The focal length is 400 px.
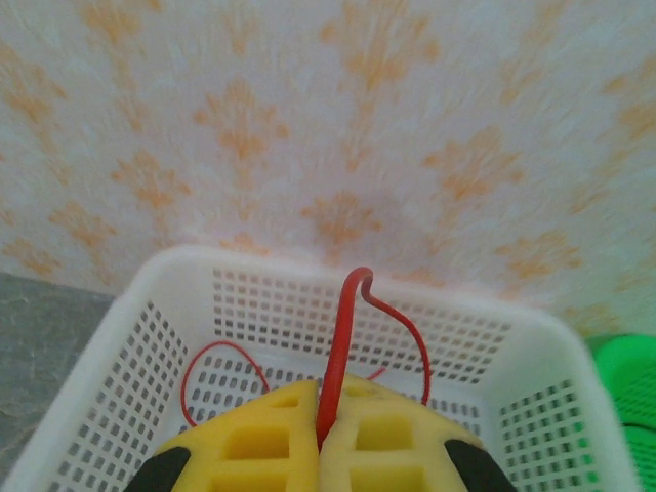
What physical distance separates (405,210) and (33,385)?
0.344 m

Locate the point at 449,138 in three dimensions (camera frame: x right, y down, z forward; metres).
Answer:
(0.073, -0.062, 0.231)

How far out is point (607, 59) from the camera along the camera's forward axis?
0.188 m

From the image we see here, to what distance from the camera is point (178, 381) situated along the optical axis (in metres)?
0.342

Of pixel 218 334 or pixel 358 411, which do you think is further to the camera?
pixel 218 334

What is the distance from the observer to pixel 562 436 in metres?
0.286

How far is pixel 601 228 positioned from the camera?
259 millimetres

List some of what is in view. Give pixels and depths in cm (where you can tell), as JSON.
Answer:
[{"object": "basket", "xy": [195, 264], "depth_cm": 32.4}, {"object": "red cable", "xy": [344, 328]}]

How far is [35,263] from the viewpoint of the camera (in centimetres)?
39.4

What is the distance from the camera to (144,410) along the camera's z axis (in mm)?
297

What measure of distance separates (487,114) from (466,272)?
132 mm

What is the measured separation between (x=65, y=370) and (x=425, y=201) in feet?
1.112

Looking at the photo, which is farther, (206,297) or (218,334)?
(218,334)

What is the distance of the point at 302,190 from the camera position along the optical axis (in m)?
0.276

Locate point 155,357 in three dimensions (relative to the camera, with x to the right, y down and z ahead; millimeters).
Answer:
(-129, 85, 309)

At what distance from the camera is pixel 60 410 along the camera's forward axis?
9.22 inches

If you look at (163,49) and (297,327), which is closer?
(163,49)

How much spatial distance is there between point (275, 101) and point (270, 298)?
0.171 m
